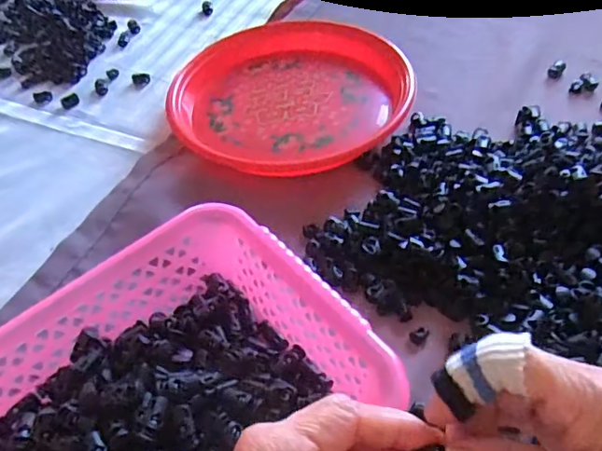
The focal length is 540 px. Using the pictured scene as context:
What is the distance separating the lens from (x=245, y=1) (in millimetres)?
747

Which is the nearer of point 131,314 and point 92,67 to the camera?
point 131,314

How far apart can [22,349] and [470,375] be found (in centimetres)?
30.0

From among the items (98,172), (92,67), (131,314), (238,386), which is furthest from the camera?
(92,67)

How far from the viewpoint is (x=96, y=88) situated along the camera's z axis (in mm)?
639

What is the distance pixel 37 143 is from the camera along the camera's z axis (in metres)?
0.590

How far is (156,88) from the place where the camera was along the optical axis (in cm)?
63.7

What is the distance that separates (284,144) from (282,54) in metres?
0.159

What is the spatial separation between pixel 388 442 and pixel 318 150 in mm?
354

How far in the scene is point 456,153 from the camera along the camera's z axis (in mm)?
491

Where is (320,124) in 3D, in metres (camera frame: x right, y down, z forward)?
(0.020, -0.105, 0.556)

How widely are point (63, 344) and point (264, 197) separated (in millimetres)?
220

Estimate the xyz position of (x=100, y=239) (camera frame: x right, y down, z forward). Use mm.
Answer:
(-184, 12, 492)

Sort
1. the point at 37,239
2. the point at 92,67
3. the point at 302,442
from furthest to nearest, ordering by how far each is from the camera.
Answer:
the point at 92,67 → the point at 37,239 → the point at 302,442

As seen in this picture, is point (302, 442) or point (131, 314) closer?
point (302, 442)

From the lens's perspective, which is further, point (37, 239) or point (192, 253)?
point (37, 239)

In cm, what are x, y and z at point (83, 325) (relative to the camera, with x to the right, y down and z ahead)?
(-15.6, 7.2, 38.4)

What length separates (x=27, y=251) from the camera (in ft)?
1.625

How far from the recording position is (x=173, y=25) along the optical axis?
720 millimetres

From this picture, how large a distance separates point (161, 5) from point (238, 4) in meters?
0.111

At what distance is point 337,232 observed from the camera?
0.458m

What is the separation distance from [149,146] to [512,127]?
378mm

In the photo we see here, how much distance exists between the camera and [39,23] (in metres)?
0.713
